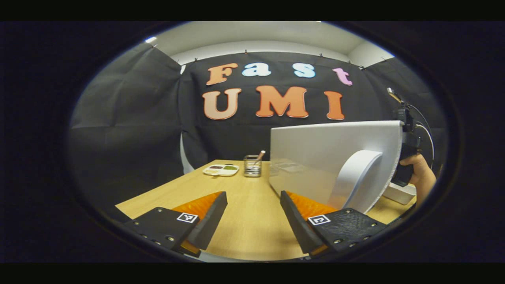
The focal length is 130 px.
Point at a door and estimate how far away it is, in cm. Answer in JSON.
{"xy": [335, 157], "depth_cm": 13.2}
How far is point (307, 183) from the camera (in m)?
0.190
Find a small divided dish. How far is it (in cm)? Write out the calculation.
Location: (221, 170)
Opposite edges: (202, 170), (238, 170)
Span in pixels = 238 − 202 = 36 px
Actual span ≈ 17.7 cm
Depth = focal length × actual span / span in pixels = 130 × 17.7 / 36 = 63.9 cm
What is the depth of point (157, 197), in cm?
26.5
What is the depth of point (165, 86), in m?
0.808
